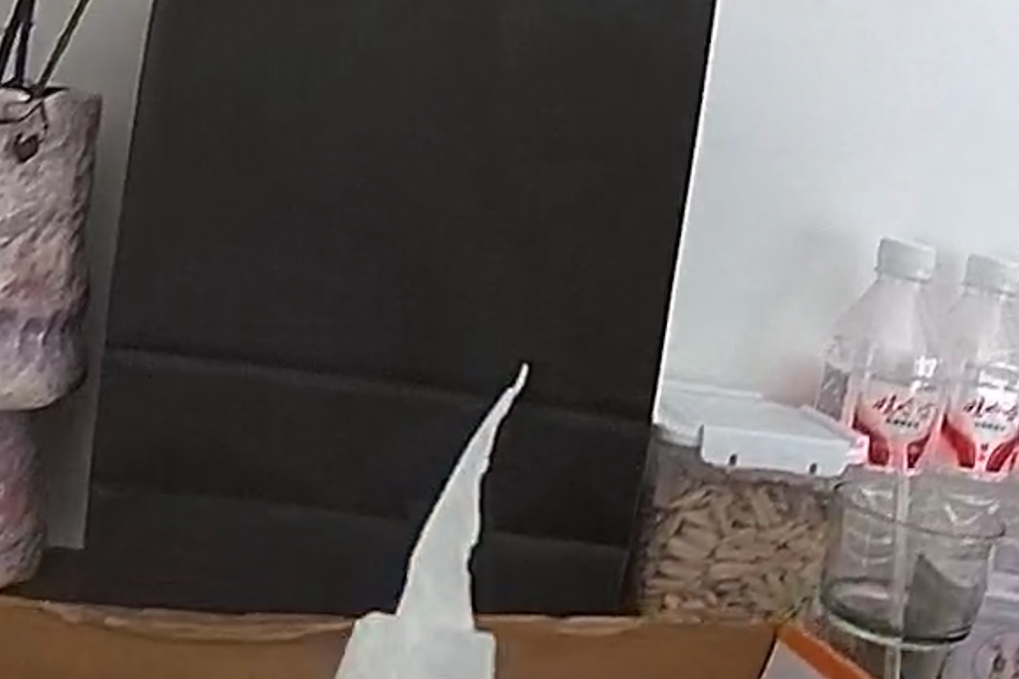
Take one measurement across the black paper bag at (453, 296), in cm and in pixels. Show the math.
True span ~ 25.0 cm
Opposite edges: (118, 251), (663, 325)
Span in the image = sqrt((663 - 118)**2 + (325 - 251)**2) = 550 px
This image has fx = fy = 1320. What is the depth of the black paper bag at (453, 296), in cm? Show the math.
Depth = focal length * true span / span in the image = 1320 * 25.0 / 550 = 60.0 cm
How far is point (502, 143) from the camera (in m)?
0.575
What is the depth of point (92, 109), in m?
0.583
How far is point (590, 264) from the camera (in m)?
0.588
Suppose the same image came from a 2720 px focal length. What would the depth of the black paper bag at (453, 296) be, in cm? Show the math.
Depth = focal length * true span / span in the image = 2720 * 25.0 / 550 = 123.6 cm
